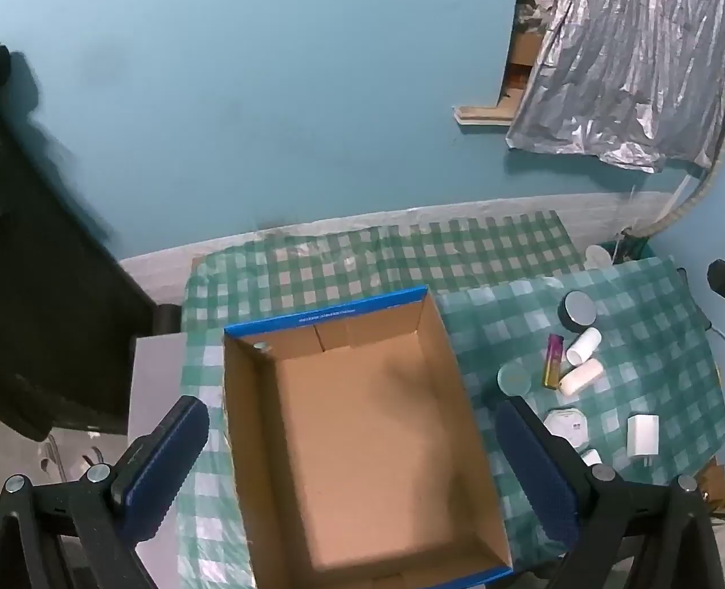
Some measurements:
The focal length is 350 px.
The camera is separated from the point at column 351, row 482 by 36 centimeters.
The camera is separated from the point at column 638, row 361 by 41 centimeters.
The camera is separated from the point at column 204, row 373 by 43 centimeters.
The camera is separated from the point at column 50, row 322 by 57 centimeters.
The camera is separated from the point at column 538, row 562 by 29 centimeters.
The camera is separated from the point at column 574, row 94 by 60 centimeters.
